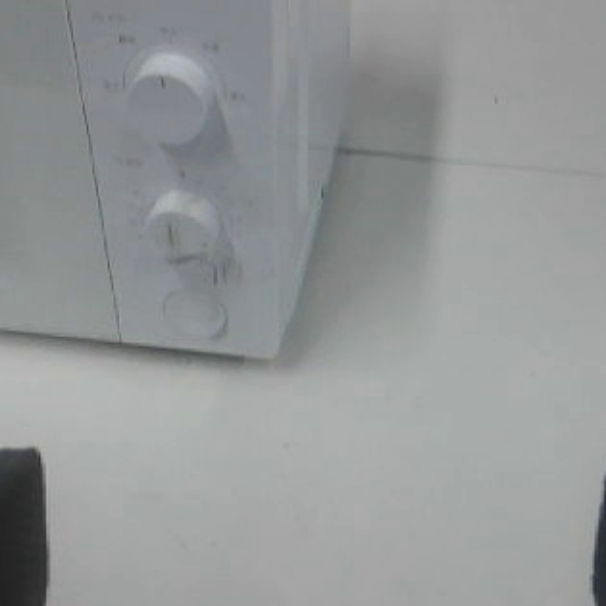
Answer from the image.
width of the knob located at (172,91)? About 3.8 cm, judging by the image.
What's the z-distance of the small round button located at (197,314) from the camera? About 53.2 cm from the camera.
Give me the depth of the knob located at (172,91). Looks like 42.7 cm.
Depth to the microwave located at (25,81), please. 45.5 cm, roughly.
